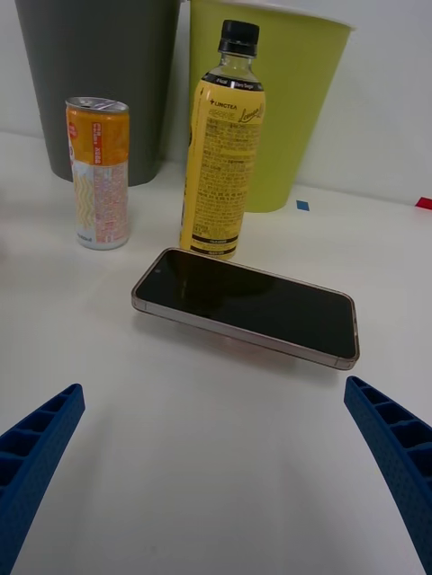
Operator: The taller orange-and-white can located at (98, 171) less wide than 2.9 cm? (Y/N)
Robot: N
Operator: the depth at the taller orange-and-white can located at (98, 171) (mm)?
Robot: 310
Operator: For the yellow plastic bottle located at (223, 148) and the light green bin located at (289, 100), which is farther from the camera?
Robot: light green bin
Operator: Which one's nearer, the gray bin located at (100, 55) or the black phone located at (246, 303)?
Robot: black phone
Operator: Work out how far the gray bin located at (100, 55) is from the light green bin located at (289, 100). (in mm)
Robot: 222
